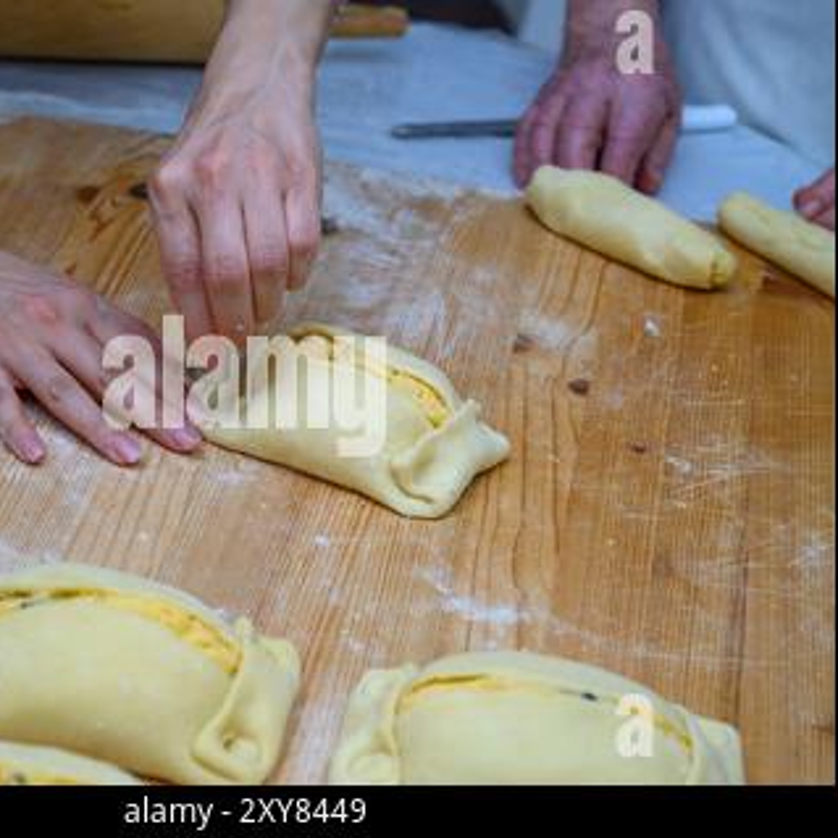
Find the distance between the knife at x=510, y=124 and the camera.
119.2cm
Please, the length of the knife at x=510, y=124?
19.1cm
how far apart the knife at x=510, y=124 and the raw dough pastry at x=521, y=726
47.0cm
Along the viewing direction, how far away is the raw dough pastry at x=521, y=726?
81.5cm
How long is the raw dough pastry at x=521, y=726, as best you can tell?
14.8cm
